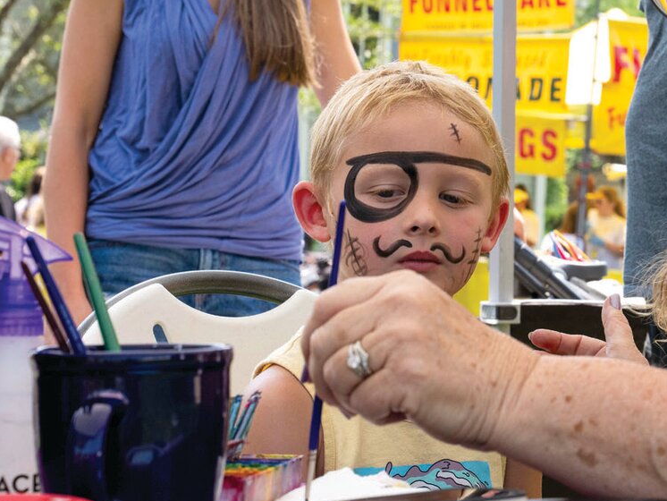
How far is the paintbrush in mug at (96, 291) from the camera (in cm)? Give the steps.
Opposite edges: (75, 233), (113, 351)
Physical span: about 9.6 cm
Span in pixels = sqrt((113 - 75)^2 + (351 - 233)^2) = 124 px
Focal length: about 1350 px
Distance = focal length * physical span / span in pixels = 1350 * 9.6 / 124 = 104.5 cm
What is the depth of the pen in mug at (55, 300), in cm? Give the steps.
Opposite edges: (26, 237), (79, 355)
Physical span: about 9.7 cm
Span in pixels = sqrt((79 - 26)^2 + (355 - 237)^2) = 129 px
Distance = focal length * physical span / span in pixels = 1350 * 9.7 / 129 = 101.5 cm
